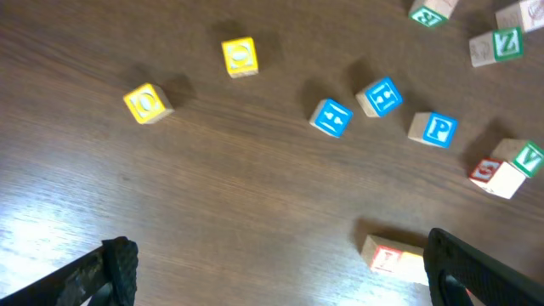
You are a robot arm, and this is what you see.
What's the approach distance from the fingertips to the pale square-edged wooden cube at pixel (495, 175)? ~0.185 meters
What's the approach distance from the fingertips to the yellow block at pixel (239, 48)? ~0.216 meters
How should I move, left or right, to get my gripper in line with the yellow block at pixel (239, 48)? left
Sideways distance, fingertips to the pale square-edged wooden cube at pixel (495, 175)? right by 0.243 meters
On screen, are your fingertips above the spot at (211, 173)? no
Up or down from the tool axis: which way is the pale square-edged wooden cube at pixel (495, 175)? down
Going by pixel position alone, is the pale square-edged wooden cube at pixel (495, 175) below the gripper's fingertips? no
